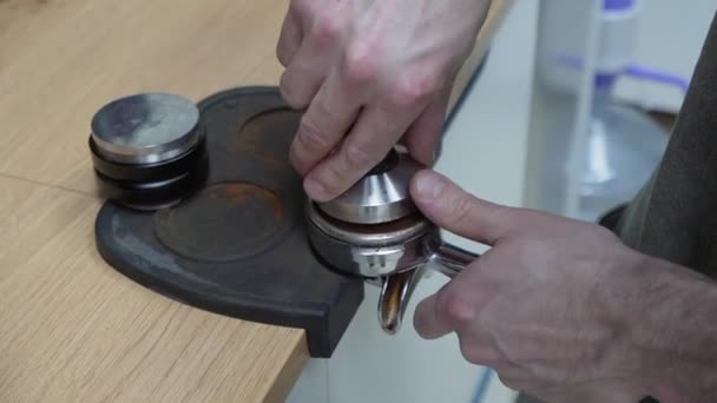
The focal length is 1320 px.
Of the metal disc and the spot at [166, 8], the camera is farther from the spot at [166, 8].
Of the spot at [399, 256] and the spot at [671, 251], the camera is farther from the spot at [671, 251].
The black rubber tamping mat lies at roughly 71 cm from the camera.
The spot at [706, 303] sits 65 cm from the camera.
